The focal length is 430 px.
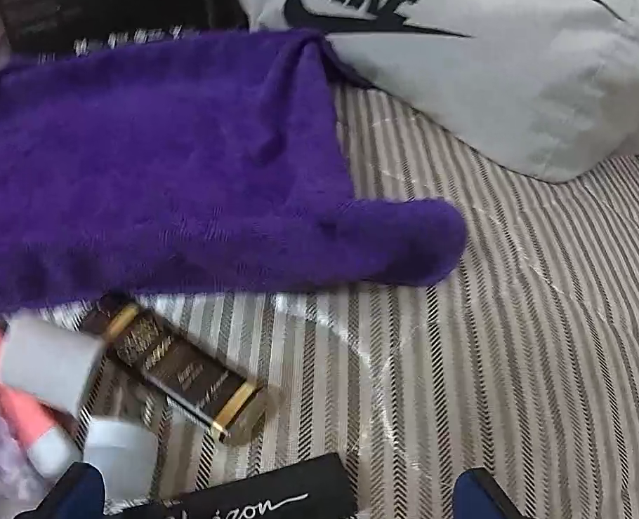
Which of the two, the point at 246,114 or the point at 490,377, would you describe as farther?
the point at 246,114

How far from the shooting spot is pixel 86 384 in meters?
0.120

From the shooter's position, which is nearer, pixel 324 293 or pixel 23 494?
pixel 23 494

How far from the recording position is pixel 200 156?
8.84 inches

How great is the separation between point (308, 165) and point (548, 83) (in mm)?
136

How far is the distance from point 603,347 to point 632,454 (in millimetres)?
51

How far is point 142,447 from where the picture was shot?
112mm

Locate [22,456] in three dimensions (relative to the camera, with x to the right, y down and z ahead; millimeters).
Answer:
(-100, 62, 108)

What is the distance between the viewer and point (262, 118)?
24.2 cm

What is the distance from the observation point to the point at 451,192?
22.2 cm

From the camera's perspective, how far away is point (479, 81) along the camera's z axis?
0.715ft

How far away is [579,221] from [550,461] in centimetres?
14.8

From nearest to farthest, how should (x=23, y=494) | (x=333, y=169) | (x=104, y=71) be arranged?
(x=23, y=494) → (x=333, y=169) → (x=104, y=71)

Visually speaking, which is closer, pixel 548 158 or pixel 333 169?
pixel 333 169

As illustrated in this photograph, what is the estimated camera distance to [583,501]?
0.118 m

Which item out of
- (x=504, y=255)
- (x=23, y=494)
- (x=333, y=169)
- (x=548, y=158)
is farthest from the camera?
(x=548, y=158)

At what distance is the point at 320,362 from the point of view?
15.2 cm

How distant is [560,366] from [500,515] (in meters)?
0.100

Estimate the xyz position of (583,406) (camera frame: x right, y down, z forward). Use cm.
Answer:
(10.9, 5.3, 14.4)

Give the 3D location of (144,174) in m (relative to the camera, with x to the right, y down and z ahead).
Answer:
(-0.091, -0.048, 0.216)

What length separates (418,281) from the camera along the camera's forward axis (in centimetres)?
17.1

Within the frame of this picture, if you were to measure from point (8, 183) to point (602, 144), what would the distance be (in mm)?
361

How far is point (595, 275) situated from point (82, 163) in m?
0.289
